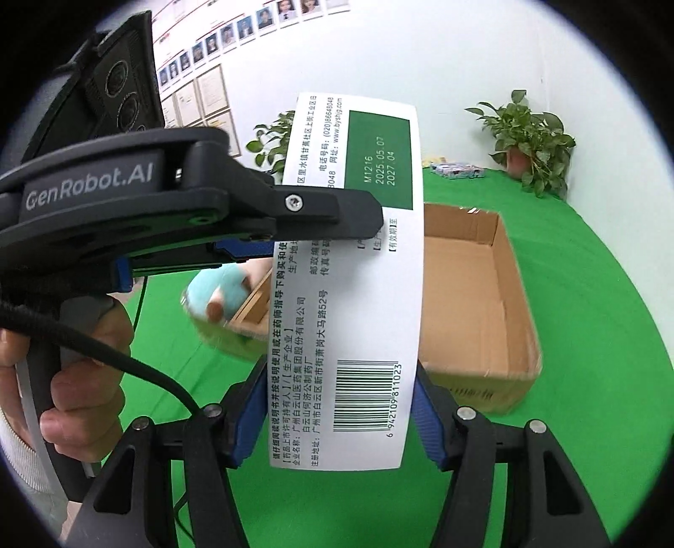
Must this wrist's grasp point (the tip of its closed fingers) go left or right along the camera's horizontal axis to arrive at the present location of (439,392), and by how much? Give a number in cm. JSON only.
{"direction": "right", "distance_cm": 3.7}

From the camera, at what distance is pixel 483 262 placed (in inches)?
14.16

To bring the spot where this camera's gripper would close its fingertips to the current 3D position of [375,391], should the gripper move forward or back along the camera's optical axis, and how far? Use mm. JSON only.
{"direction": "back", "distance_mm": 29}

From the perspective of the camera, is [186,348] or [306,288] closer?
[306,288]

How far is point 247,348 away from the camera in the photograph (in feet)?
0.883

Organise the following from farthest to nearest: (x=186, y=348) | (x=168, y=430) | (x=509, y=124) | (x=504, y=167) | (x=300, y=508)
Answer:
(x=504, y=167) → (x=509, y=124) → (x=186, y=348) → (x=300, y=508) → (x=168, y=430)

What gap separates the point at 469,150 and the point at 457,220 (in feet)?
2.853

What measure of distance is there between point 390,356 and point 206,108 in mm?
1787

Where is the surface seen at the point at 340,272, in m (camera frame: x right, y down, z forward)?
(0.001, -0.007, 0.101)

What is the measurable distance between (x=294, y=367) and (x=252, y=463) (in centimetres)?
16.7

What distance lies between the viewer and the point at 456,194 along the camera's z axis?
0.620 m

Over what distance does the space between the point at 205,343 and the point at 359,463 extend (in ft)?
0.948

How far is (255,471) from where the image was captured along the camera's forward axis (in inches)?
7.16

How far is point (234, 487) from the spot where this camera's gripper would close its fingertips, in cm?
17.4

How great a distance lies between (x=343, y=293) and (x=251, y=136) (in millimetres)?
1530

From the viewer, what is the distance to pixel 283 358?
9.8cm

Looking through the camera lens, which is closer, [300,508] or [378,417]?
[378,417]

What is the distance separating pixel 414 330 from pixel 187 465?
0.309 ft

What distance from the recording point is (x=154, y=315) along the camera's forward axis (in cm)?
38.0

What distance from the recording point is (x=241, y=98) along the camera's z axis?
108.1 centimetres

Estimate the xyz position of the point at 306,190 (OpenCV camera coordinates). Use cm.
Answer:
(-1.1, -3.3, 7.9)

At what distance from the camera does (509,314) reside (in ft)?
0.851

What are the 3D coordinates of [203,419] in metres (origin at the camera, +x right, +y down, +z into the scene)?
(-0.043, 0.041, 0.067)

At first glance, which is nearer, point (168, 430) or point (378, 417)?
point (168, 430)

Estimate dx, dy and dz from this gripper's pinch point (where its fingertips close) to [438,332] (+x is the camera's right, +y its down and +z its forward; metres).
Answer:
(0.111, 0.010, 0.144)

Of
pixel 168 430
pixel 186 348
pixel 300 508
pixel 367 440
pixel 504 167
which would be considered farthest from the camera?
pixel 504 167

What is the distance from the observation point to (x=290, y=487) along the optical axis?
6.70 inches
